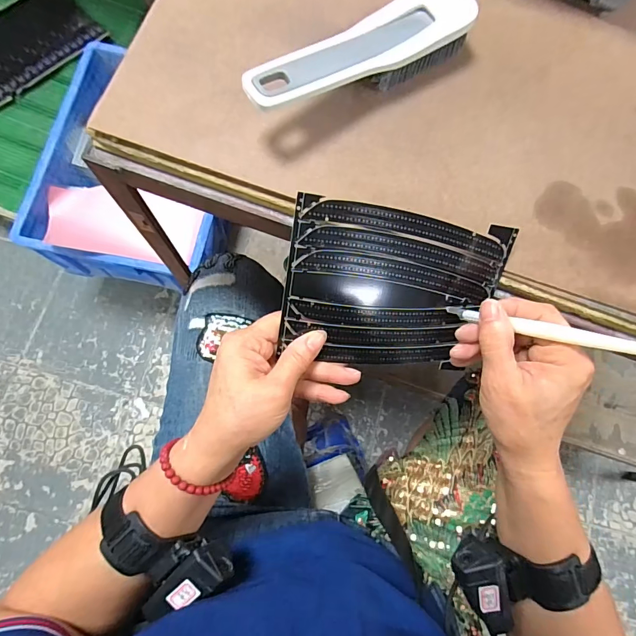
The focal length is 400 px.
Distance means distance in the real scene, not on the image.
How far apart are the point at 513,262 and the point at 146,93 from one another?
0.295 m

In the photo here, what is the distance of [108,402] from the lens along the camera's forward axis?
3.256 ft

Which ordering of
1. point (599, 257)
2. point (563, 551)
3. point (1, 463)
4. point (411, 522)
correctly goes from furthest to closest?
1. point (1, 463)
2. point (411, 522)
3. point (599, 257)
4. point (563, 551)

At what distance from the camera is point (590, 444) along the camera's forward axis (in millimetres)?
748

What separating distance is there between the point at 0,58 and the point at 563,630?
1.502 meters

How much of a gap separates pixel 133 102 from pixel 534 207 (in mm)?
308

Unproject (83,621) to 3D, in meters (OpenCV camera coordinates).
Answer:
(-0.162, 0.212, 0.274)

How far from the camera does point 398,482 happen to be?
48.6 centimetres

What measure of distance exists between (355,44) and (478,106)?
0.367 feet

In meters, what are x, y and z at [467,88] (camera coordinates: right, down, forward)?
(0.124, -0.188, 0.333)

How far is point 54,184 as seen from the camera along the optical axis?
2.724ft

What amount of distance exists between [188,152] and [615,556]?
1255 mm

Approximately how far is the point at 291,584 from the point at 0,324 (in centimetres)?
111.5

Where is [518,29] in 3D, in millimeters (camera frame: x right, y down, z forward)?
(175, -248, 351)

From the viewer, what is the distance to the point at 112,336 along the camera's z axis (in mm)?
1044

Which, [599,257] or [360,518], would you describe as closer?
[599,257]

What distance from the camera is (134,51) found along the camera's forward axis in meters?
0.312

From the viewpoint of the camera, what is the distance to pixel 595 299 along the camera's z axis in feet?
0.965

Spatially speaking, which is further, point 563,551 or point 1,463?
point 1,463

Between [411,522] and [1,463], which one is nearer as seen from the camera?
[411,522]

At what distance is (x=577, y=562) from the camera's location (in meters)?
0.267

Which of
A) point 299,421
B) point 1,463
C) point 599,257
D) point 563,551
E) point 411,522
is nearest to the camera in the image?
point 563,551

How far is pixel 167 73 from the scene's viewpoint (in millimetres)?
309
